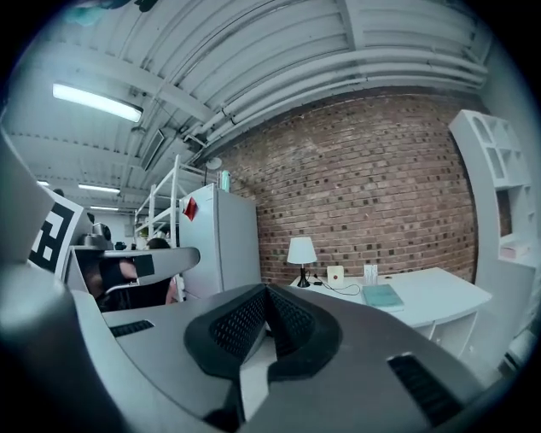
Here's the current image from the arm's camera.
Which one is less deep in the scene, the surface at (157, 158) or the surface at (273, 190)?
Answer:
The surface at (273, 190).
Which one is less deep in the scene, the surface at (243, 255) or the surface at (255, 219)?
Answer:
The surface at (243, 255).
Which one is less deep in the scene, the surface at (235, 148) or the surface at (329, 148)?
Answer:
The surface at (329, 148).
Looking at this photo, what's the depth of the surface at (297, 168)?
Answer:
1.15 m.
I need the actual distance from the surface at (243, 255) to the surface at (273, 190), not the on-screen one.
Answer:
0.67 m.
